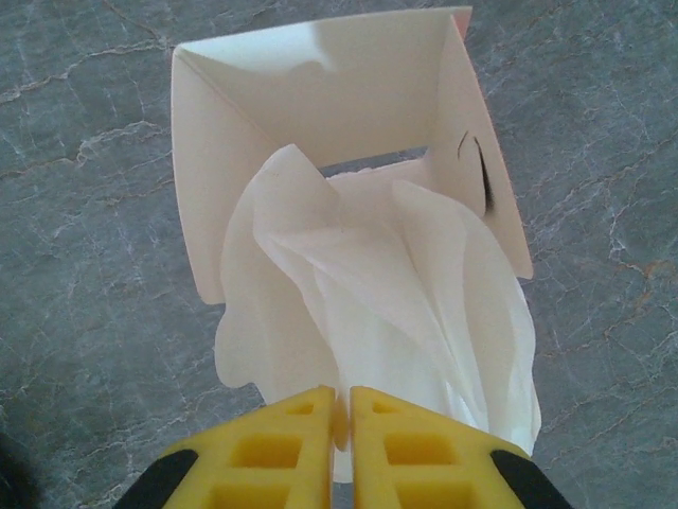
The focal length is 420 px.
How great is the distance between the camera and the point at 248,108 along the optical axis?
96mm

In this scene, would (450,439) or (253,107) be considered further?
(253,107)

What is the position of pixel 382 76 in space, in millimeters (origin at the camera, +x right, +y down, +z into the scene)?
(9, -39, 93)

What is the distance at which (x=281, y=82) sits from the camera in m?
0.09

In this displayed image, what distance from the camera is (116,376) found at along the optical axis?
0.19 meters

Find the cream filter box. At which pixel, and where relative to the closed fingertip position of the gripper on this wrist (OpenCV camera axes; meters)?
(318, 95), offset (-0.006, -0.071, 0.003)

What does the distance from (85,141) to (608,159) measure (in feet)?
0.85

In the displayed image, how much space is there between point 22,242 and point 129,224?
5.0 centimetres

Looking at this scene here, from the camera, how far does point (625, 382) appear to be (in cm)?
20.1

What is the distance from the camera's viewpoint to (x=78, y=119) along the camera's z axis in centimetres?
19.7

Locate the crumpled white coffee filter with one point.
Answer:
(403, 276)

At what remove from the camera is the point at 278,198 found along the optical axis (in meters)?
0.09

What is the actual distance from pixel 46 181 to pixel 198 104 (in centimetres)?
15.7

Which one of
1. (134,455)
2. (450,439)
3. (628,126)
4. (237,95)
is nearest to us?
(450,439)

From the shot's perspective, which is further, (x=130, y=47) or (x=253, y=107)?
(x=130, y=47)

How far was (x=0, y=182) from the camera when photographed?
0.19 metres

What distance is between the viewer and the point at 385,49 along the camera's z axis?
86 millimetres

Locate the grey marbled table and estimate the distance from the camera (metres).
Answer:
[85, 318], 0.191 metres

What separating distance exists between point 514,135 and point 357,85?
141 millimetres

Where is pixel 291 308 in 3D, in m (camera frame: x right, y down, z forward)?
(-0.012, 0.013, 0.096)
